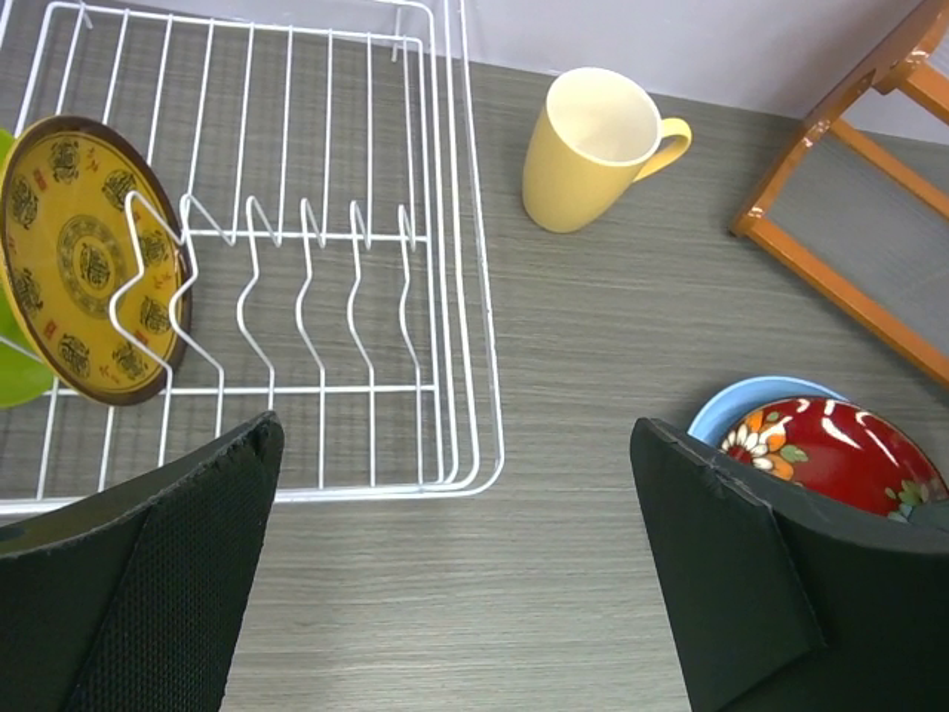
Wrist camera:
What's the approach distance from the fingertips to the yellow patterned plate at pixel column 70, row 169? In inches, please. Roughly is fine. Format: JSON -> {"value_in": 7}
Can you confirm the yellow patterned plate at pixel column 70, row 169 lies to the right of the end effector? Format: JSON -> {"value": false}
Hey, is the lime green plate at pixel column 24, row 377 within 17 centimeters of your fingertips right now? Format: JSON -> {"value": false}
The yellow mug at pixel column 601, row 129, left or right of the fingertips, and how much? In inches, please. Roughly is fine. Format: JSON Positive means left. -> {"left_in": -4}
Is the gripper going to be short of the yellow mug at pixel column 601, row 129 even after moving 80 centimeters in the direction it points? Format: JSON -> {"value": false}
